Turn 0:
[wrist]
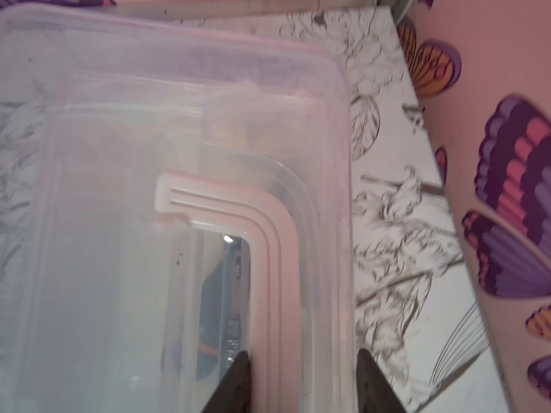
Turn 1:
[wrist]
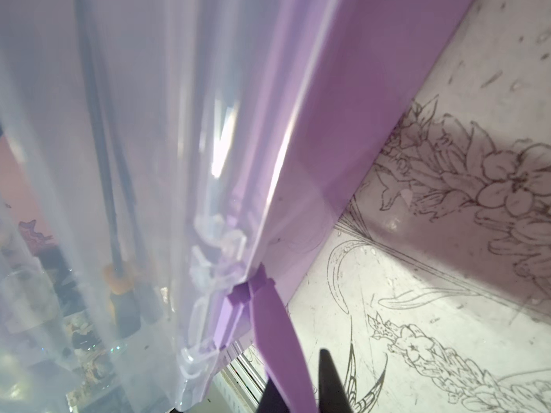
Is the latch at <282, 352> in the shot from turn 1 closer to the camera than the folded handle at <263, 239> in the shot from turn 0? Yes
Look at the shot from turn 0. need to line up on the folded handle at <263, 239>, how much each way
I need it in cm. Left 1.6 cm, up 3.4 cm
